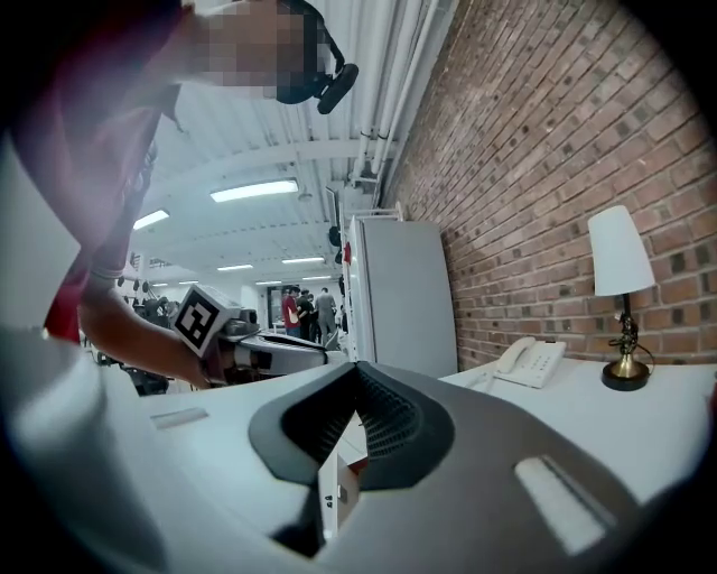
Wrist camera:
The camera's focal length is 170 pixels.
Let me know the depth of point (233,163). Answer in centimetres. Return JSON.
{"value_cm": 157}

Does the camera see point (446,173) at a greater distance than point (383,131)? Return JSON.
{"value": false}

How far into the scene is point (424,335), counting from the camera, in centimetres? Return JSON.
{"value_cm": 88}

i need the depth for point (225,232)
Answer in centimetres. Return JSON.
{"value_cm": 330}

